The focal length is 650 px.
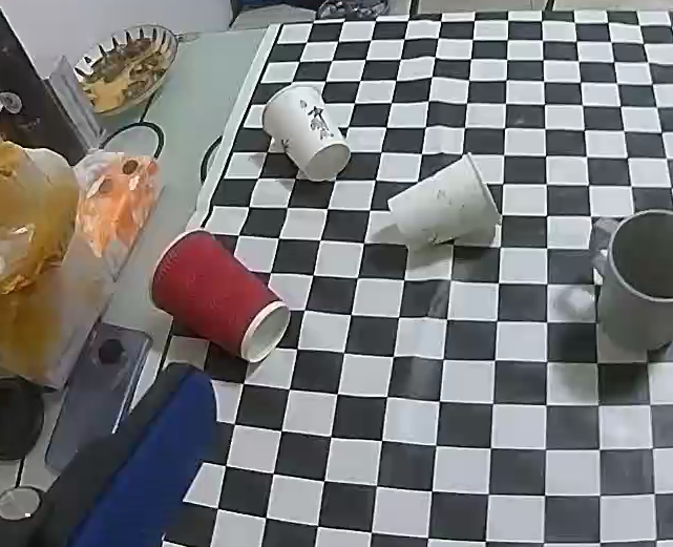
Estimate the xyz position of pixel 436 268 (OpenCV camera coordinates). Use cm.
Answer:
(9.5, -0.5, 61.3)

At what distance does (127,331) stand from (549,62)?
57.9 centimetres

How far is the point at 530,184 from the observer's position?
2.104 feet

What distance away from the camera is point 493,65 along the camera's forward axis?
2.439 feet

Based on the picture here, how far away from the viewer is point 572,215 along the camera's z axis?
609 millimetres

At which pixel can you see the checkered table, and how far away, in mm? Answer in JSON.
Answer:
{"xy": [567, 474], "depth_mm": 485}

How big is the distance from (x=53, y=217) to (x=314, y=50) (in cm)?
47.4

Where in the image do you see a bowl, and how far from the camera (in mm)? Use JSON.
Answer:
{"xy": [128, 67], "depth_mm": 872}

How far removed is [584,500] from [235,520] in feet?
0.941

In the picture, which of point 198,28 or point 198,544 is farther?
point 198,28

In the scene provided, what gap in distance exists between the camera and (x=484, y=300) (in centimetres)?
58.4

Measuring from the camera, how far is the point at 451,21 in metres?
0.805

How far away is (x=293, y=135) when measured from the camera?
674 mm

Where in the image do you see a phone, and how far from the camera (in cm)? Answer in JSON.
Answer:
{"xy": [99, 395], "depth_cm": 60.9}

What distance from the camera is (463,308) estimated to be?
58.4 cm

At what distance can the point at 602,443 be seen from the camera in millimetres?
489

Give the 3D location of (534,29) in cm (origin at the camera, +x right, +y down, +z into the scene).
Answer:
(25.2, -31.5, 76.6)

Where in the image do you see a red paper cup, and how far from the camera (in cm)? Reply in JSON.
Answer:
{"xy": [218, 295], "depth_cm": 56.5}

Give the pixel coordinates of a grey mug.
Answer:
(646, 279)

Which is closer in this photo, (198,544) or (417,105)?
(198,544)

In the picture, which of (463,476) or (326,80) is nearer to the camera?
(463,476)

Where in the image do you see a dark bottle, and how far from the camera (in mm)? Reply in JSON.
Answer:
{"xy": [20, 84], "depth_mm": 622}

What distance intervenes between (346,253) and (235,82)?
0.331m
